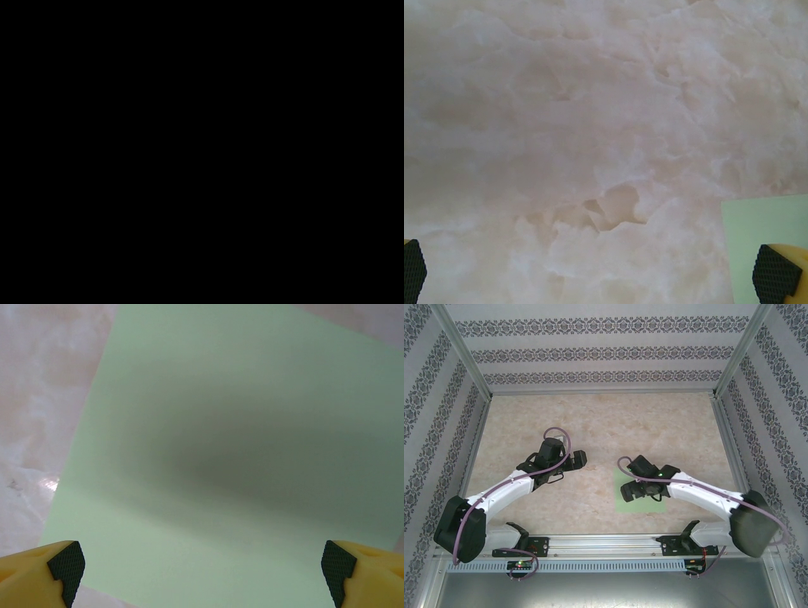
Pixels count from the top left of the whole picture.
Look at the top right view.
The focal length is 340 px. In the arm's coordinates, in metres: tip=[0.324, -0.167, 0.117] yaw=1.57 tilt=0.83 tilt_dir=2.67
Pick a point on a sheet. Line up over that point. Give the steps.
Sheet: at (797, 223)
Spot straight below the gripper: (502, 242)
Error right in the picture ≈ 0.247 m
Error up in the picture ≈ 0.012 m
Picture right, in the arm's axes = (cos(yaw), sin(yaw)) = (cos(1.57), sin(1.57)) = (0.001, 1.000)
Picture up, in the arm's axes = (-sin(yaw), cos(yaw)) = (-1.000, 0.001)
Move = error right × picture right + error up × picture up = 0.247 × (0.001, 1.000) + 0.012 × (-1.000, 0.001) = (-0.012, 0.247) m
New position = tip + move = (0.324, -0.167) + (-0.012, 0.247) = (0.312, 0.080) m
Length of the move = √((-0.012)² + 0.247²) = 0.247 m
Lined up to begin with (within 0.02 m)? 0.247 ≥ 0.02, so no
